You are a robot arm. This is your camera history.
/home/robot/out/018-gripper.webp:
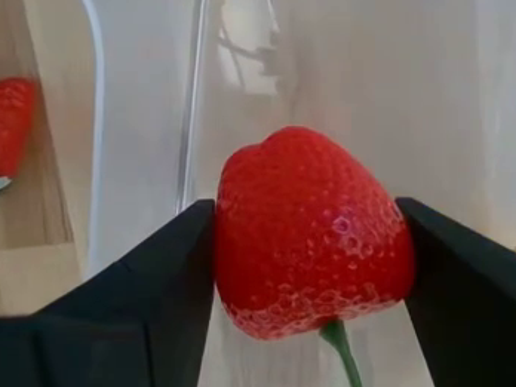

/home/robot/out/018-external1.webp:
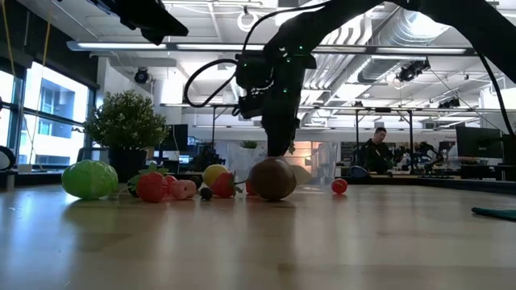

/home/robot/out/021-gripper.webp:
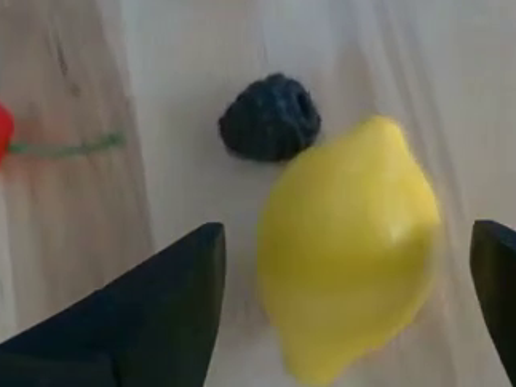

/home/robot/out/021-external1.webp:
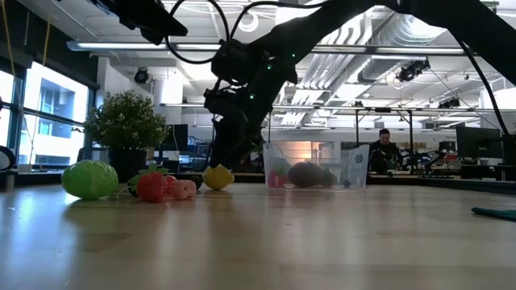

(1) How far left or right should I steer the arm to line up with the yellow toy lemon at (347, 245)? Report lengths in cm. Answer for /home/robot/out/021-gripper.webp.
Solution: left by 0.2 cm
